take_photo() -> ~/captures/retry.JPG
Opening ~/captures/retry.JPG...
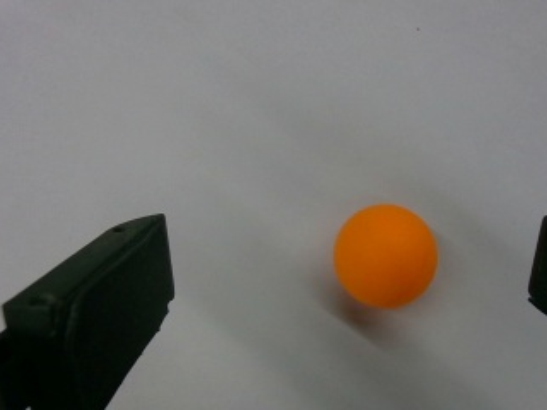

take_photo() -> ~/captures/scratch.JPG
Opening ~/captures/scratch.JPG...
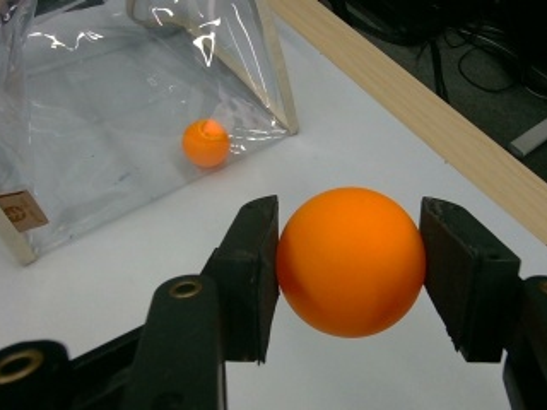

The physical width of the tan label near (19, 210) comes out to 0.019m.
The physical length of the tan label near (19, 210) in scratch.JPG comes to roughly 0.028m.
